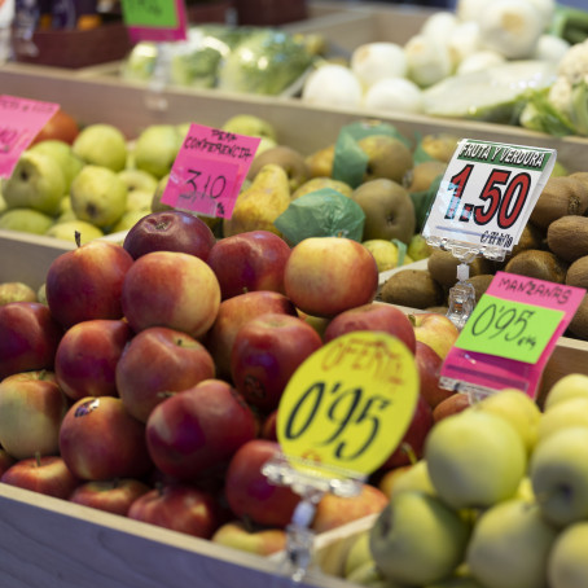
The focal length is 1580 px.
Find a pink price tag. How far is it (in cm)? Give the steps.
Pixel: (505, 365)
Opposite edges: (474, 385), (558, 284)
Apparent size = √((558 - 474)² + (385 - 284)²) = 131 px
Real size ≈ 9.9 cm
Distance = focal length × real size / apparent size = 1580 × 9.9 / 131 = 119.4 cm
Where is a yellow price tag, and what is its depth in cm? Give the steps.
Pixel: (349, 406)
Opposite edges: (295, 468), (400, 342)
Apparent size = √((400 - 295)² + (468 - 342)²) = 164 px
Real size ≈ 10.8 cm
Distance = focal length × real size / apparent size = 1580 × 10.8 / 164 = 104.0 cm
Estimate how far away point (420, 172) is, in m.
1.722
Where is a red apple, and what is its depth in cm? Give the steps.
Pixel: (198, 429)
Opposite edges: (150, 457), (245, 403)
Apparent size = √((245 - 150)² + (457 - 403)²) = 109 px
Real size ≈ 7.6 cm
Distance = focal length × real size / apparent size = 1580 × 7.6 / 109 = 110.2 cm
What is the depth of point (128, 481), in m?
1.167
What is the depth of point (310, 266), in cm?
122.9
